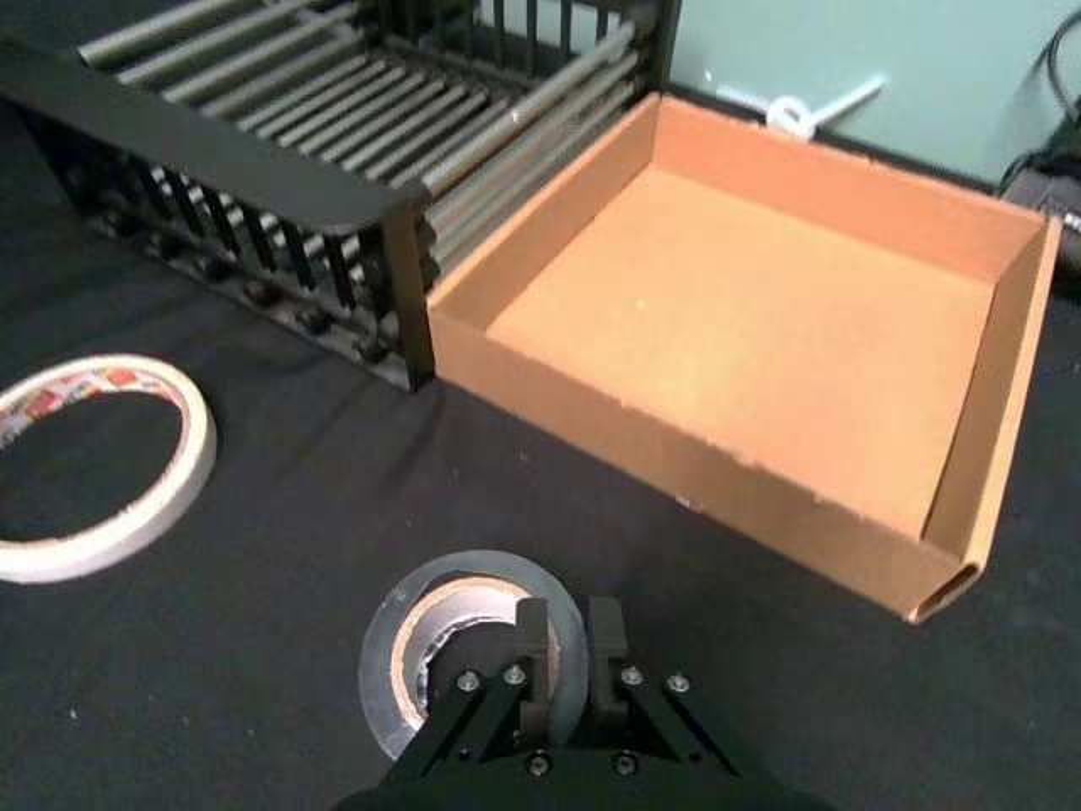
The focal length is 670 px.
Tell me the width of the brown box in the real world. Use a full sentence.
Width-wise, the brown box comes in at 20.3 centimeters.
